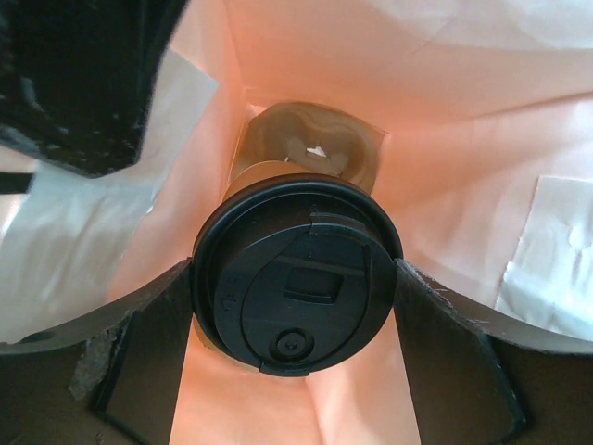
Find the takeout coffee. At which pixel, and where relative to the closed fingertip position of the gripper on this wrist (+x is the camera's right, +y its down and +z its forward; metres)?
(296, 278), offset (0.001, 0.002, -0.014)

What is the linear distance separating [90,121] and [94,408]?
5.7 cm

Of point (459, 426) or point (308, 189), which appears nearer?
point (459, 426)

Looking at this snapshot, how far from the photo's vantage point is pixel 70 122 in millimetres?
67

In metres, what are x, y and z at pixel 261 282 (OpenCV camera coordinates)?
(-0.014, 0.021, 0.131)

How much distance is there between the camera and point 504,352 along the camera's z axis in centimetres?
6.7

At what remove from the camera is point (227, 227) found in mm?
136

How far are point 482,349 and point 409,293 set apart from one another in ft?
0.161

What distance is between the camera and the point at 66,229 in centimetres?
9.2

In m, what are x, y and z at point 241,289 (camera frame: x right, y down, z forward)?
(-0.021, 0.023, 0.131)

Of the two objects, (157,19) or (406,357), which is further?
(406,357)

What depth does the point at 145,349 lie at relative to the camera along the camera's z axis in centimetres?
9.5

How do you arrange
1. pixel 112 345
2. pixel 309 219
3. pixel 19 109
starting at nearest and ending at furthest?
pixel 19 109
pixel 112 345
pixel 309 219

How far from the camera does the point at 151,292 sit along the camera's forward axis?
0.107 metres

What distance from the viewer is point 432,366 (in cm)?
10.4

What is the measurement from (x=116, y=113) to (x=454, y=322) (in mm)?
89

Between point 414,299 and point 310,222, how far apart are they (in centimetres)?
4.3

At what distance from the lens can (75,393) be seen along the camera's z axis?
0.066m
